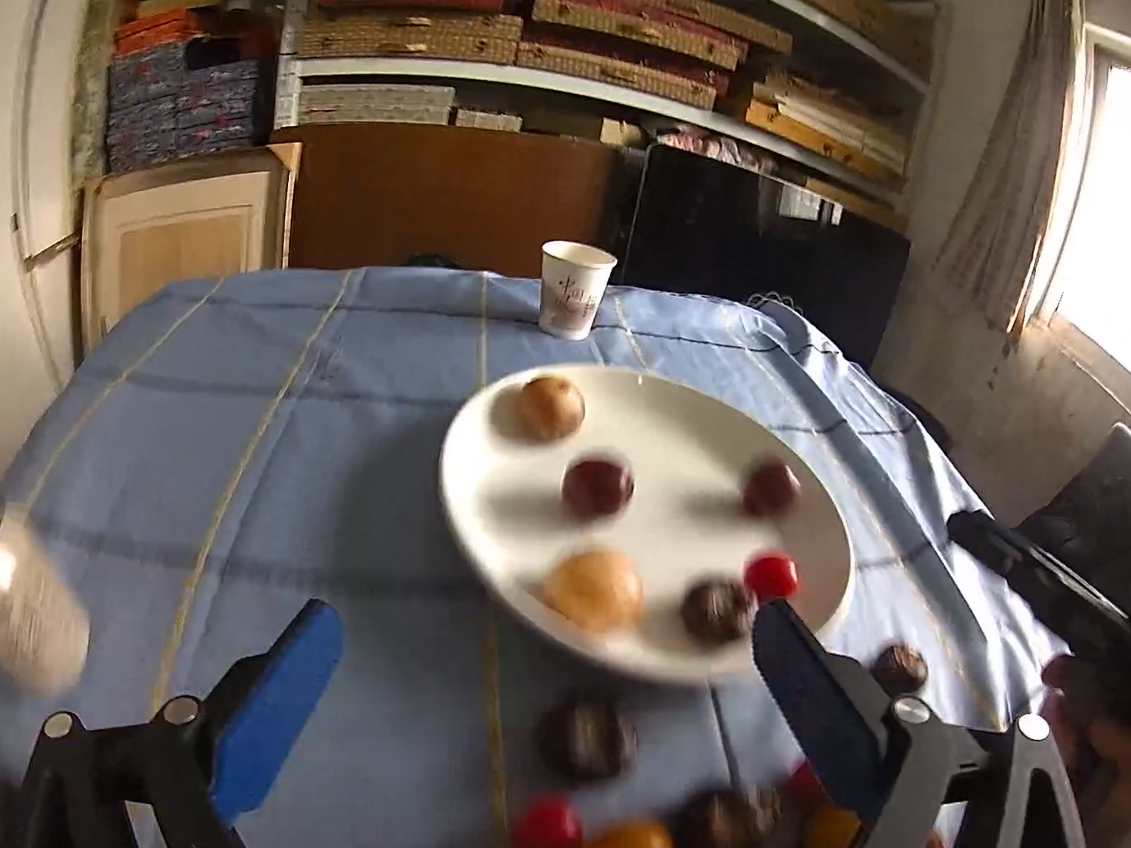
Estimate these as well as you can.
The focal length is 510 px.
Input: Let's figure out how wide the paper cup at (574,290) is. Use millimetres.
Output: About 61 mm.
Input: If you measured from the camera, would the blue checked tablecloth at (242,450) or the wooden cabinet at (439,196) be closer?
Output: The blue checked tablecloth.
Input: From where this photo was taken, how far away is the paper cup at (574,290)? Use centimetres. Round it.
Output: About 46 cm.
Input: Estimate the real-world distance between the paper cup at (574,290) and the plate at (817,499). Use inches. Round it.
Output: About 11 in.
